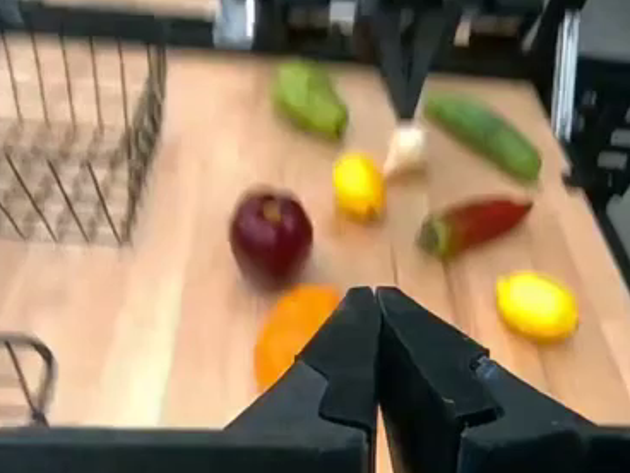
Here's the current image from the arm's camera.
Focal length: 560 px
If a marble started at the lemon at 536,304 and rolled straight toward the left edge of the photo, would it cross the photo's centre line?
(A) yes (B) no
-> (A) yes
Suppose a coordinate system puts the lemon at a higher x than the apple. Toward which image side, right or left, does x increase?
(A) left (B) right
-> (B) right
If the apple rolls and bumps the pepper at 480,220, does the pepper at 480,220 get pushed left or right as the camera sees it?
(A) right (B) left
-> (A) right
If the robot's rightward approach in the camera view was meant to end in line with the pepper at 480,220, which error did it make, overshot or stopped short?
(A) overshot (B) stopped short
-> (B) stopped short
